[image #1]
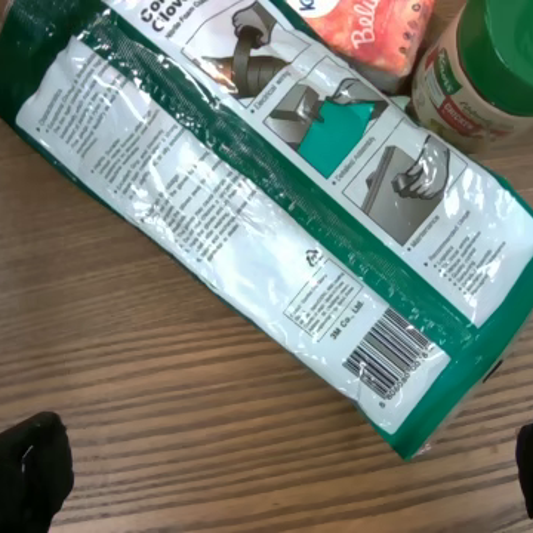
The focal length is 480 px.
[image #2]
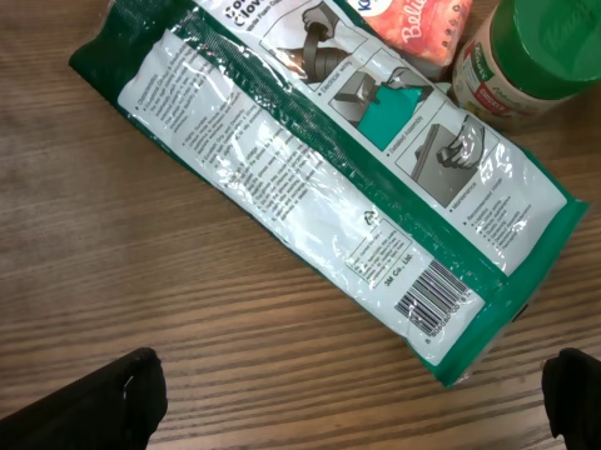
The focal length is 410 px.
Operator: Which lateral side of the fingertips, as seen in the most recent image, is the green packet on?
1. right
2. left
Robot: 1.
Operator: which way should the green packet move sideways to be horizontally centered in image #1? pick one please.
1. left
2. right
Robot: 1.
